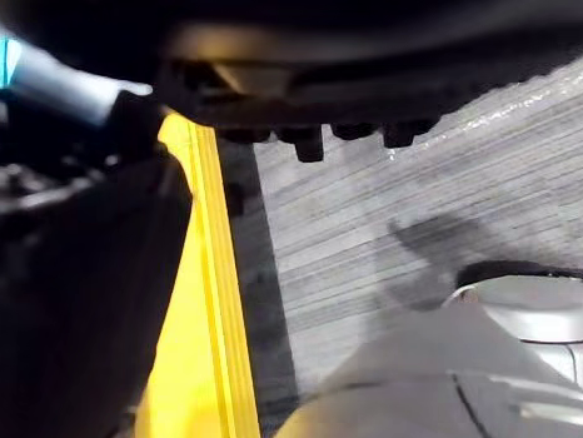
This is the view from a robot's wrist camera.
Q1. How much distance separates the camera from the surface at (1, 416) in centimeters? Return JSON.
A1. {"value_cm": 5}

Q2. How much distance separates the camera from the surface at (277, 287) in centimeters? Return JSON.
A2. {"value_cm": 76}

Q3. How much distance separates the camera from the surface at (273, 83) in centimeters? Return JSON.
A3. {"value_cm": 5}

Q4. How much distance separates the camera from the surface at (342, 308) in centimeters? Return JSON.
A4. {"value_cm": 68}

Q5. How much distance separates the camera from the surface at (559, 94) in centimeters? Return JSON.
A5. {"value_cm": 54}

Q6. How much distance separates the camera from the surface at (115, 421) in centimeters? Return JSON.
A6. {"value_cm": 7}

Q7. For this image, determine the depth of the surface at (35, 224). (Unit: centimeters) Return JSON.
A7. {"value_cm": 5}

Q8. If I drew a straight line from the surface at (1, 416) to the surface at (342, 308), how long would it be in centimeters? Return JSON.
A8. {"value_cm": 67}

